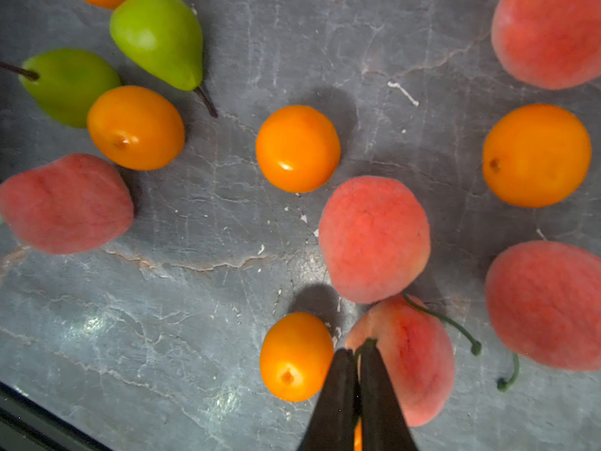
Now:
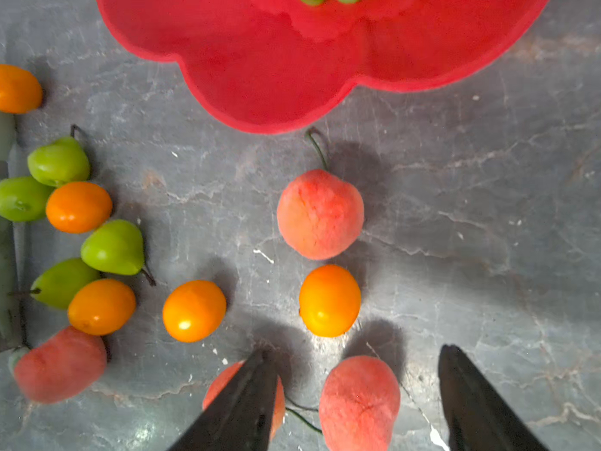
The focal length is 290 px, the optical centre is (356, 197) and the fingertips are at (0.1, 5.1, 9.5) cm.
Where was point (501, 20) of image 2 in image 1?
out of view
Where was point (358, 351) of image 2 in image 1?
[524, 238]
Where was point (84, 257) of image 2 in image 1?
[114, 38]
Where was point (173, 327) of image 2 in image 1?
[270, 164]
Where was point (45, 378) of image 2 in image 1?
[52, 214]
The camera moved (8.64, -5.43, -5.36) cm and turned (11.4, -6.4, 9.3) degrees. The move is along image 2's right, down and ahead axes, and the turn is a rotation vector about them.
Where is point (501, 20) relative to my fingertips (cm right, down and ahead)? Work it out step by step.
Match in image 1: out of view, so can't triangulate
Depth ≈ 10.3 cm
Right of the camera ≈ 5.2 cm
Down from the camera ≈ -5.9 cm
Offset = (right, down, depth) - fingertips = (5.2, -5.9, 10.3) - (0.1, 5.1, 9.5) = (5.1, -11.0, 0.8) cm
Would closing now pinch that exact spot? no
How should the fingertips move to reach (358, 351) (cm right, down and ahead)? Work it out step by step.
Match in image 1: (524, 238)
Lens distortion: small
Corrected for the turn = (524, 238) rotated by (-11.4, 6.4, -9.3) degrees = (589, 270)
Shift in x = 589 - 358 = 231 px
Pixels from centre = 589 - 356 = 233 px
Depth = (focal length × move right - pixels from centre × move ahead) / shift = (290 × 8.64 - 233 × (-5.36)) / 231 = (2505.6 - (-1248.88)) / 231 = 3754.48 / 231 = 16.3 cm
Right of the camera ≈ 0.1 cm
Down from the camera ≈ 8.1 cm
Offset = (right, down, depth) - fingertips = (0.1, 8.1, 16.3) - (0.1, 5.1, 9.5) = (0.0, 3.0, 6.8) cm
Would closing now pinch that exact spot? no
